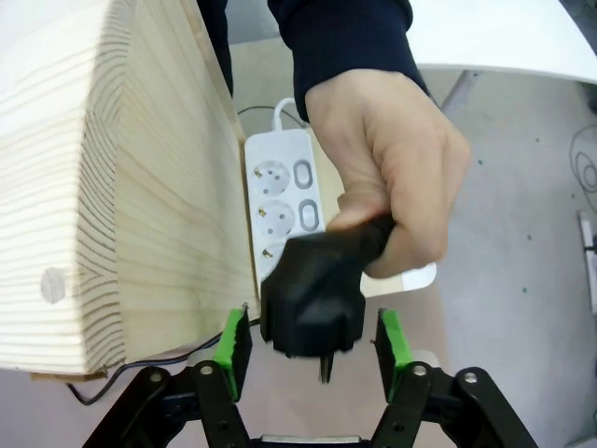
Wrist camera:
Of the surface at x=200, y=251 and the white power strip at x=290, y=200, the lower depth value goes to the surface at x=200, y=251.
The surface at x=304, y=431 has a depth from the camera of 14.1 inches.
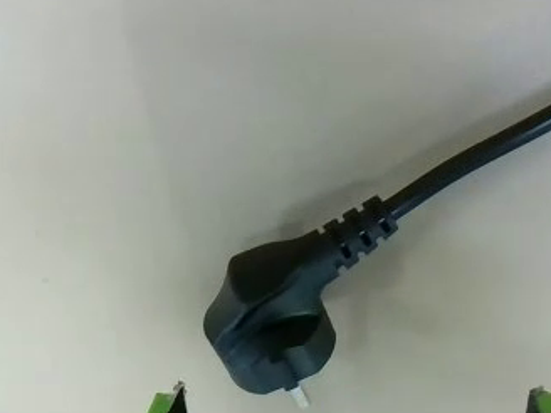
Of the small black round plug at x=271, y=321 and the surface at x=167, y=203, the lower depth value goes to the small black round plug at x=271, y=321.
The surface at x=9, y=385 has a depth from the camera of 9.7 inches.
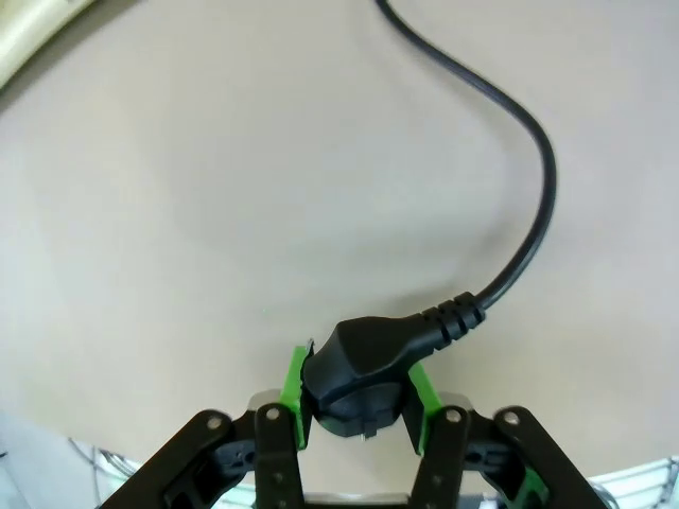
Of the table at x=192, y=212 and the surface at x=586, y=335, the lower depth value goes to the surface at x=586, y=335.
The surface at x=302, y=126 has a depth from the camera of 8.2 inches.
